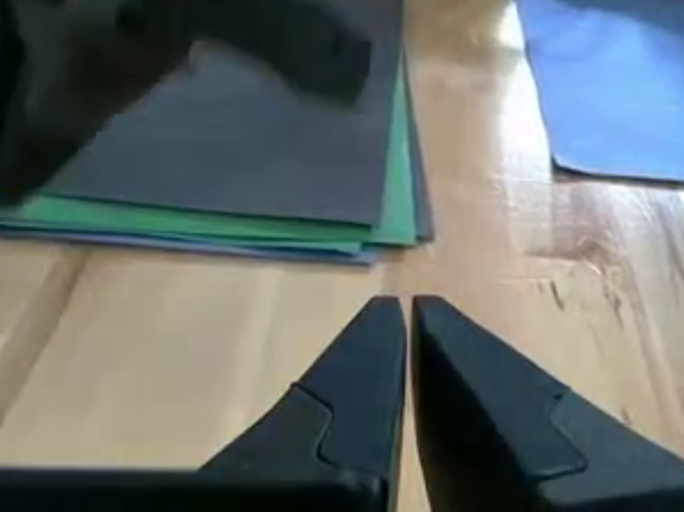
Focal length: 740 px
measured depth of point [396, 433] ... 0.068 m
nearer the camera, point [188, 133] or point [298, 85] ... Point [298, 85]
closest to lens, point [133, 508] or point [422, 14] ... Point [133, 508]
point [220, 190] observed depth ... 0.320 m
